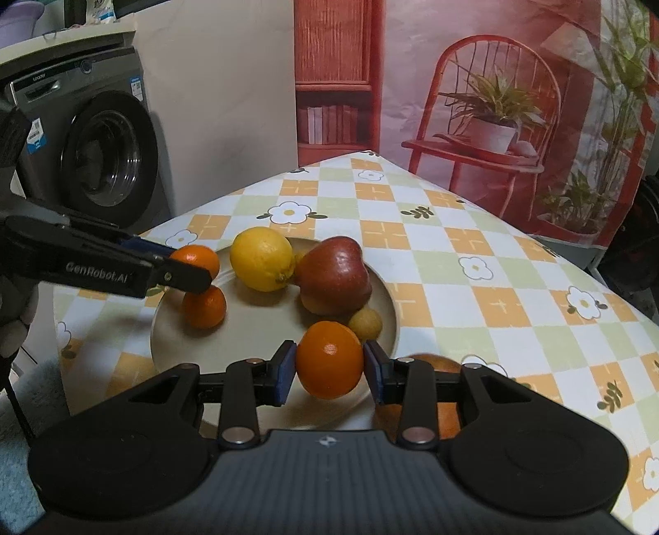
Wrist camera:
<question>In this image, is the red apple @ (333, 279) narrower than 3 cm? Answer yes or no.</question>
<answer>No</answer>
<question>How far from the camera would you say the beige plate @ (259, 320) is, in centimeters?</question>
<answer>It's about 24.8 cm away.</answer>
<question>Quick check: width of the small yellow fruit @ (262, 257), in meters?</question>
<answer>I'd say 0.053 m.</answer>
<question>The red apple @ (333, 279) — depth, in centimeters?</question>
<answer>Its depth is about 21.8 cm.</answer>
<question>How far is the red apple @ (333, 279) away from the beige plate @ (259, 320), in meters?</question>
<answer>They're about 0.076 m apart.</answer>
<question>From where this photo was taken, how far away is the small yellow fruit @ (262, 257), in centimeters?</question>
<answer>Roughly 24.1 cm.</answer>
